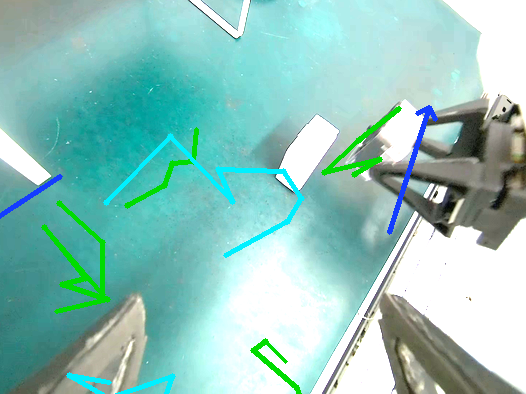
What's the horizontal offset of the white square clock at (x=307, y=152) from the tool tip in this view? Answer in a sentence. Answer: Lining my fingers up with the white square clock at (x=307, y=152) takes a sideways move of 40 millimeters to the right.
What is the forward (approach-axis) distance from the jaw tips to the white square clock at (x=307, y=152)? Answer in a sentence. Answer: Moving straight along its axis, the tool tip reaches the level of the white square clock at (x=307, y=152) after 154 millimeters.
